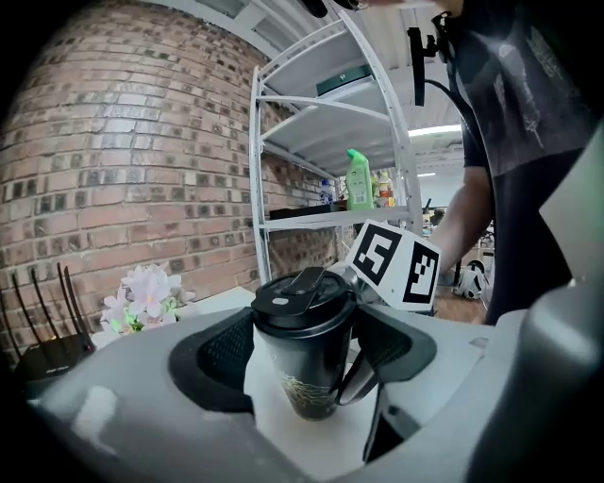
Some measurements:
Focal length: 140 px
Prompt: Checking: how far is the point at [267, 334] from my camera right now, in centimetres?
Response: around 9.2 cm

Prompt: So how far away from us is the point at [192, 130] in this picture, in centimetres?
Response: around 39.7 cm

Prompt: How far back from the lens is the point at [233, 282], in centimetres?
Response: around 56.6 cm

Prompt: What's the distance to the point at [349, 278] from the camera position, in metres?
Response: around 0.156 m

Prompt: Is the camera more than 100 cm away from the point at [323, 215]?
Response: no

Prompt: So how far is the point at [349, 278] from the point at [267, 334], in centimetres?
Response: around 10.5 cm

